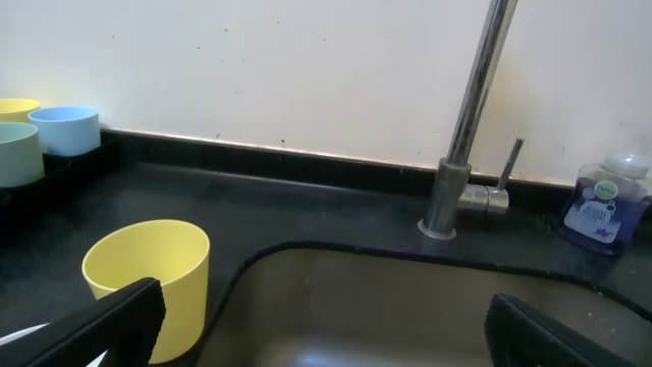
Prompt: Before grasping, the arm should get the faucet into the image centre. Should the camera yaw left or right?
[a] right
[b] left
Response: [a] right

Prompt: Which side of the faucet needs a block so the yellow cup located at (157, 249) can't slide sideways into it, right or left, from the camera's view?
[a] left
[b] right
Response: [a] left

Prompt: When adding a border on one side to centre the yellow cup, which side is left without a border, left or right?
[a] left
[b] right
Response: [b] right

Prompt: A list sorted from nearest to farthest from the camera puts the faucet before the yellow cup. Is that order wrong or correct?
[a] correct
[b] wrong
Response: [b] wrong

